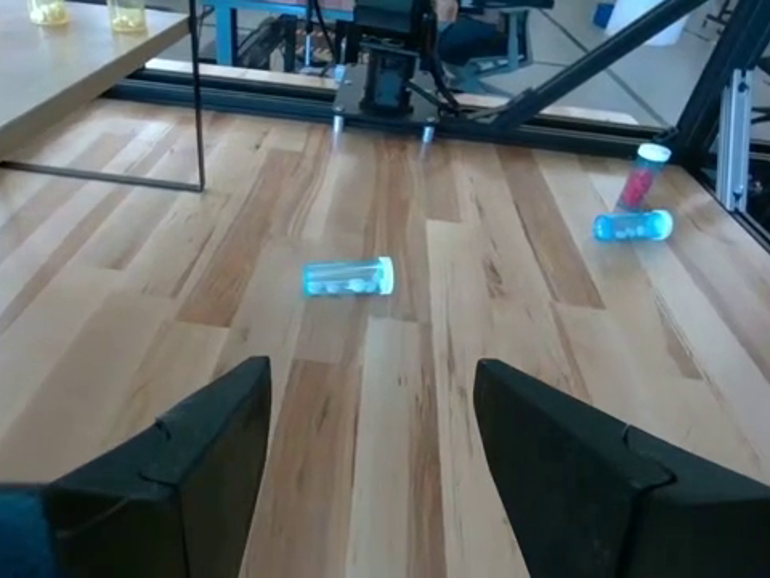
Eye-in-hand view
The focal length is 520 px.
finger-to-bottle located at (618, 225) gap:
16.9 inches
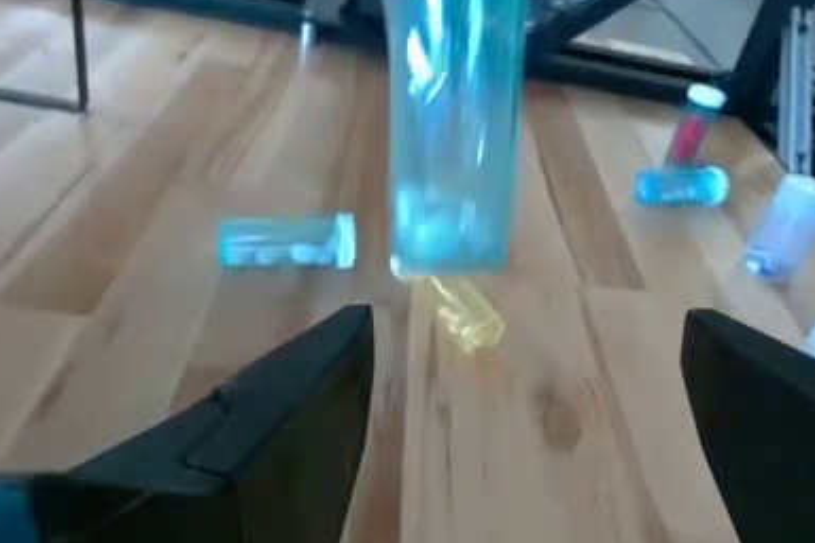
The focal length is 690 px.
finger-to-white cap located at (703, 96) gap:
17.5 inches
